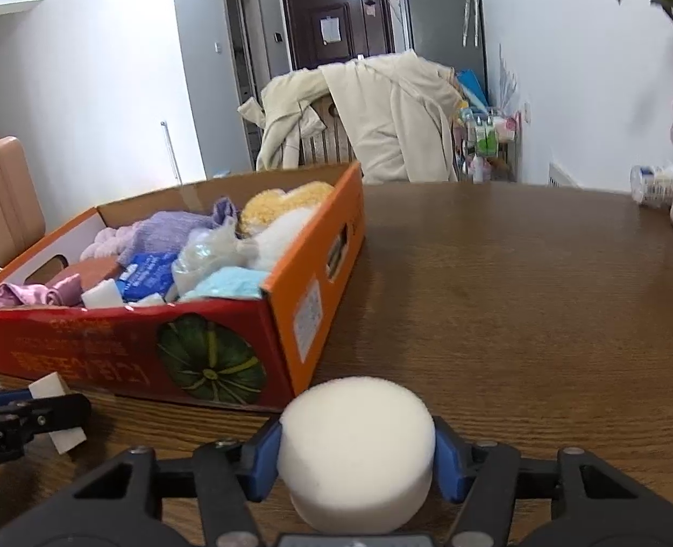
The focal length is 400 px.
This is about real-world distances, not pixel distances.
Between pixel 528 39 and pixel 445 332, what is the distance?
1.59 meters

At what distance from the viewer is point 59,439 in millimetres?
165

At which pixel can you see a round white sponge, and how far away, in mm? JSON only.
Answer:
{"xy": [355, 453], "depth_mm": 102}

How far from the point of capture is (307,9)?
3.84 meters

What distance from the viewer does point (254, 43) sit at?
350.0cm

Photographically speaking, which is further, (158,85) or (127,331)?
(158,85)

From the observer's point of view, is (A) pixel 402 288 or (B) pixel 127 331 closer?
(B) pixel 127 331

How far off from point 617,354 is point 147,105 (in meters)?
3.08

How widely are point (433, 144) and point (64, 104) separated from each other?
10.579ft

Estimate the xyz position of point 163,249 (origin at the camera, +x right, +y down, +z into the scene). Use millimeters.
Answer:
(-154, -25, 335)

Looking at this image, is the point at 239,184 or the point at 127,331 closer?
the point at 127,331

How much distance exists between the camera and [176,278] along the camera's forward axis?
0.864 ft

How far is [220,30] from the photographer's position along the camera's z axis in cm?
278.0

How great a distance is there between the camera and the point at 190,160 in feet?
8.84

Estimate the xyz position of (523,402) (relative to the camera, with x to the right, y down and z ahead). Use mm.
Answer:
(91, 61, 172)

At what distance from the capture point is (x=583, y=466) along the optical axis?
0.07 metres

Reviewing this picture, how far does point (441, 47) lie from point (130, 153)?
7.851ft

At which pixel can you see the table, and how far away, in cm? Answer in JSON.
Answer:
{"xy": [543, 292], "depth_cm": 25.3}

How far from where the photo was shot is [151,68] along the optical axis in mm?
2363
